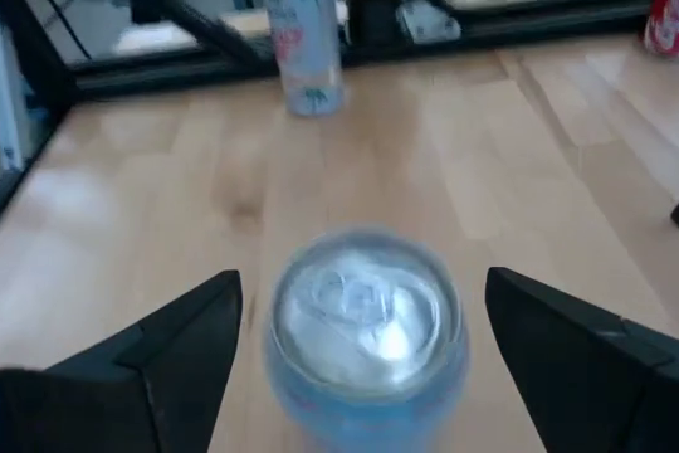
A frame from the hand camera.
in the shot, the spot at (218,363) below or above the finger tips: below
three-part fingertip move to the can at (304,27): left by 26 mm, up by 91 mm, forward by 263 mm
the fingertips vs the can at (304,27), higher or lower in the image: lower
